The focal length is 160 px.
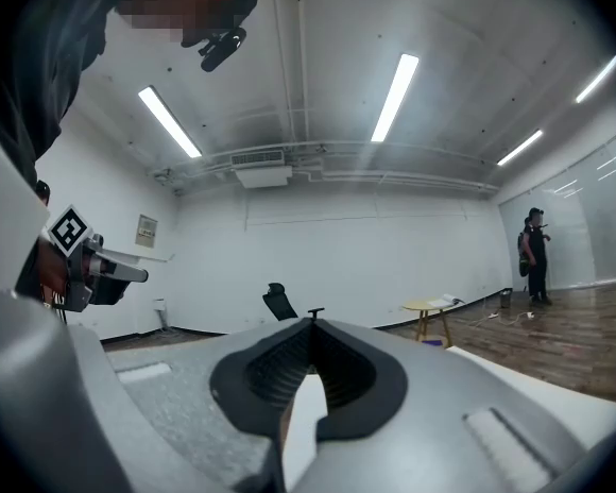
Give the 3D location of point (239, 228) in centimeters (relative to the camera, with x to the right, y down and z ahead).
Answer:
(-120.3, -30.6, 272.3)

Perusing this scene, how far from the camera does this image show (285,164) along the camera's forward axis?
2.329 meters

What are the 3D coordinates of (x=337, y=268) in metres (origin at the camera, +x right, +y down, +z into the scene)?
(0.474, 0.356, 2.587)

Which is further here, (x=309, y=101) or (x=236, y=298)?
(x=236, y=298)

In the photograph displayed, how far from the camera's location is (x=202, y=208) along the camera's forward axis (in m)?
2.802

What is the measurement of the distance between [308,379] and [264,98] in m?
2.601

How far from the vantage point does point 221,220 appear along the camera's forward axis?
2.754m

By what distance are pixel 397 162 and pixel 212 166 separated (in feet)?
11.354

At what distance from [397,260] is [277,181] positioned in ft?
8.008

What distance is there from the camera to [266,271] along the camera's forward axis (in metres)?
2.599

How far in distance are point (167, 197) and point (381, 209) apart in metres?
4.087

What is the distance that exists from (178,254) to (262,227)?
176.3cm

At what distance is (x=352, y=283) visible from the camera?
2.541 metres

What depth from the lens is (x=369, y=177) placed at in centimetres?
245.7

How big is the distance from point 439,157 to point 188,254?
5.453m

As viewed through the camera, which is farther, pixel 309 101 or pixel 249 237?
pixel 249 237

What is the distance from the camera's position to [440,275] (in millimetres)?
2500

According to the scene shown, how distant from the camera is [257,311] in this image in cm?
249.7

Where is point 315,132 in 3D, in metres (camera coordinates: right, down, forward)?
(0.118, -1.873, 2.326)

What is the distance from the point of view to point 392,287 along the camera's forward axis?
2.508 m

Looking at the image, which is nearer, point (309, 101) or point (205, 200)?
point (309, 101)
